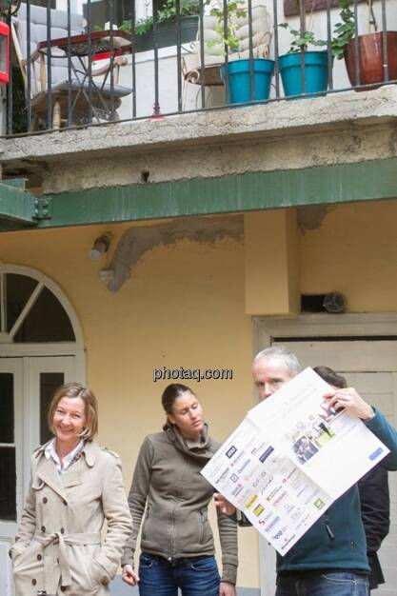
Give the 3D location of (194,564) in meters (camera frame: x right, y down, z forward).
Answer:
(-0.02, 1.40, 4.17)

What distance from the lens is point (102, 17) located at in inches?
281

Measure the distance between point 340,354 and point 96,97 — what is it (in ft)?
9.41

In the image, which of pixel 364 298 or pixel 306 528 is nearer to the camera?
pixel 306 528

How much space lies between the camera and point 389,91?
4.50 m

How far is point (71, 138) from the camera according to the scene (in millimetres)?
5258

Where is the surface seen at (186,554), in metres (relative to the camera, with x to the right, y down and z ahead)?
(-0.06, 1.34, 4.14)

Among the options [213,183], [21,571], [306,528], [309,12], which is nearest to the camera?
[306,528]

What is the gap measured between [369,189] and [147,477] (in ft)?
6.69

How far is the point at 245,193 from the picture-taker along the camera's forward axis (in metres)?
4.82

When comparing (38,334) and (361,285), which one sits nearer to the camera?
(361,285)

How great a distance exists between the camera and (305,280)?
5.74 m

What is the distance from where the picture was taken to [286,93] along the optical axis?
5.27m

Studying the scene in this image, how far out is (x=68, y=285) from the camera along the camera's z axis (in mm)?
6488

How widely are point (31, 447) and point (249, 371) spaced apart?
2.02 meters

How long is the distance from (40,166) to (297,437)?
3.36m

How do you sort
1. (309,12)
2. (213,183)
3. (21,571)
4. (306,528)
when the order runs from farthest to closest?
(309,12) → (213,183) → (21,571) → (306,528)

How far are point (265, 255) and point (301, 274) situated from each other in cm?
36

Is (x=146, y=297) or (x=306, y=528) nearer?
(x=306, y=528)

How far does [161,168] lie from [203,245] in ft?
3.20

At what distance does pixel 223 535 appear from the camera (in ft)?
13.9

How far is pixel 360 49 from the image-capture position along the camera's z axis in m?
4.98

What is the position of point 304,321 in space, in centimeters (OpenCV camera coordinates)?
(76, 17, 571)
